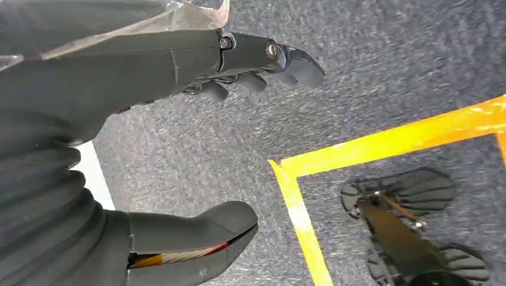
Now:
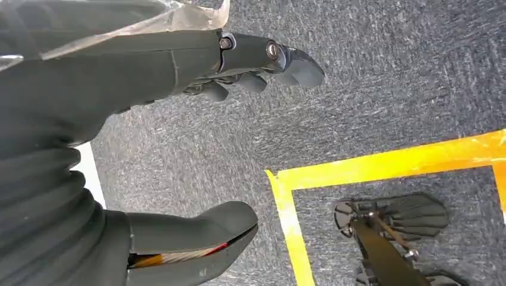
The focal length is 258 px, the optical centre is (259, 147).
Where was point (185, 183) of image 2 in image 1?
[190, 180]
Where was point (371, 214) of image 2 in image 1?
[377, 193]
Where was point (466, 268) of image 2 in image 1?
[477, 239]
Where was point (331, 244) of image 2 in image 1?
[340, 228]
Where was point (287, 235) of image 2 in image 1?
[296, 223]
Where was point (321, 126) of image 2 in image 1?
[320, 110]
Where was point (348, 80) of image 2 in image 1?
[343, 60]
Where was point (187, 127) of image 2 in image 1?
[188, 124]
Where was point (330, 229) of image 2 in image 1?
[338, 212]
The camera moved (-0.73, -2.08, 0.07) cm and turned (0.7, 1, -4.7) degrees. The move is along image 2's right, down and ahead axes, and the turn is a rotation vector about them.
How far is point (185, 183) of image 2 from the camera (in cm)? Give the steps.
In image 1: (190, 180)
Lens distortion: small
Corrected for the turn = (190, 180) rotated by (-0.7, -1, 4.7) degrees = (182, 177)
Disparity in y = 177 − 183 = -6 px, too small to triangulate
Depth by eye ≈ 106.5 cm
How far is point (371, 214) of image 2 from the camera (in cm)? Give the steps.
In image 1: (377, 193)
Lens distortion: small
Corrected for the turn = (377, 193) rotated by (-0.7, -1, 4.7) degrees = (368, 205)
Disparity in y = 205 − 214 = -9 px, too small to triangulate
Depth by eye ≈ 60.3 cm
